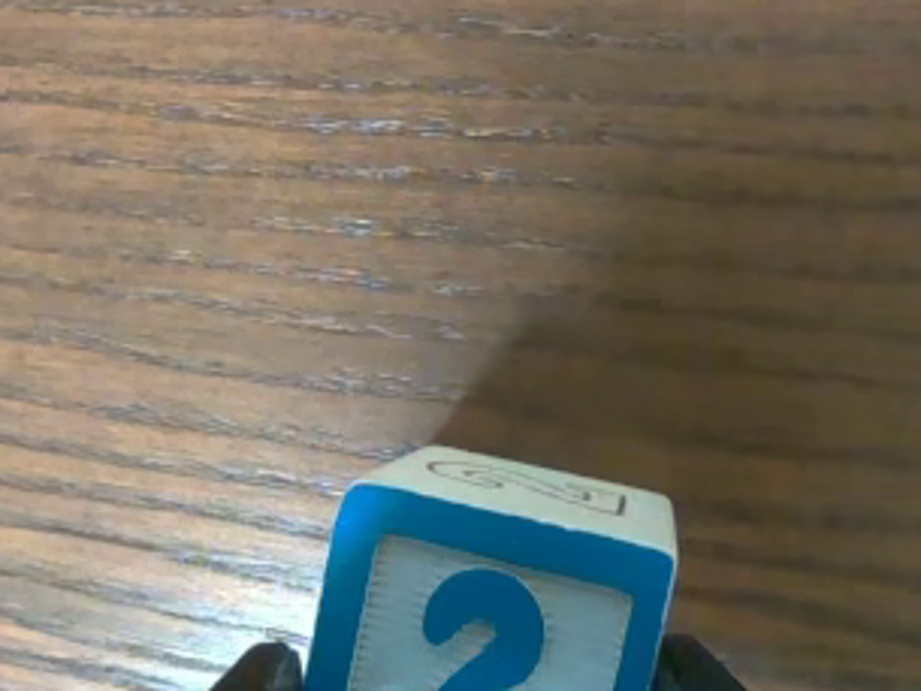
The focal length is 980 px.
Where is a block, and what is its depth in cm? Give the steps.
Pixel: (499, 583)
Opposite edges: (317, 613), (646, 690)
Span in the image = sqrt((646 - 317)**2 + (690 - 613)**2) = 338 px
Real span ~ 2.9 cm
Distance = focal length * real span / span in the image = 980 * 2.9 / 338 = 8.4 cm
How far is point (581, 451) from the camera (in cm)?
11.1
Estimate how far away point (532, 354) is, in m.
0.112
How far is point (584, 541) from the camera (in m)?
0.083
